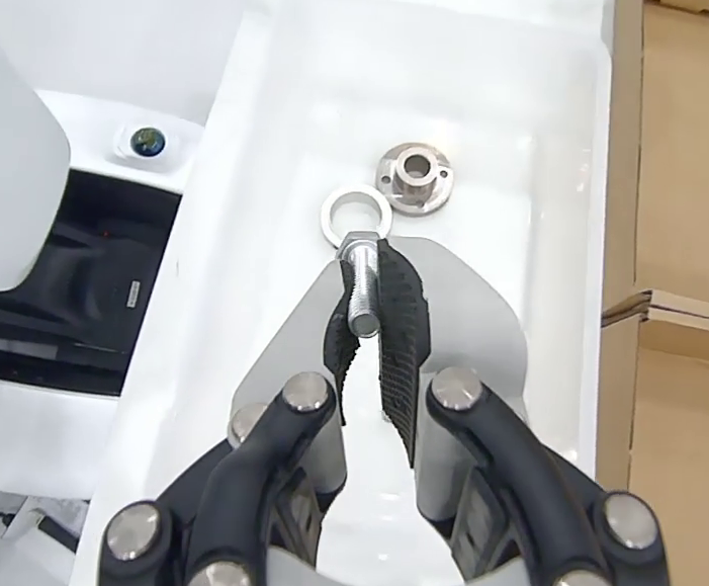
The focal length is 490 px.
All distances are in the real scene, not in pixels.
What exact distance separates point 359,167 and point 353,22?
0.422 ft

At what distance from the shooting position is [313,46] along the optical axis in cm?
37.9

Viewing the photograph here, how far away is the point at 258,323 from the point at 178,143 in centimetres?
50.2

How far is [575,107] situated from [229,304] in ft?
0.982

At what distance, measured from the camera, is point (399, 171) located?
1.068ft

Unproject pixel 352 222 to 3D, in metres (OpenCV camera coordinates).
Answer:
(-0.004, -0.049, 0.341)

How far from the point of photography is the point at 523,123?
14.11 inches

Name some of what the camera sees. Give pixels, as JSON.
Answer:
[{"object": "bolt", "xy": [357, 282]}]

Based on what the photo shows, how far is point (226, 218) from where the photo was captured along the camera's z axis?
34.5cm

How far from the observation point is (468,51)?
37.5 cm

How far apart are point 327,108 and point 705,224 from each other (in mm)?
298

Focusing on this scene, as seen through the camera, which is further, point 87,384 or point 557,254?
point 87,384

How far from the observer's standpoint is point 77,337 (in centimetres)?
72.1

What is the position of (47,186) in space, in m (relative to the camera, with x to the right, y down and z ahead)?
(-0.232, -0.080, 0.387)

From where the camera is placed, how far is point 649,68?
1.192 feet

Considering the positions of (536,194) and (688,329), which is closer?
(688,329)

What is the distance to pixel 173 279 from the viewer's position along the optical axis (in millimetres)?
339

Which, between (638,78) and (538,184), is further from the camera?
(538,184)
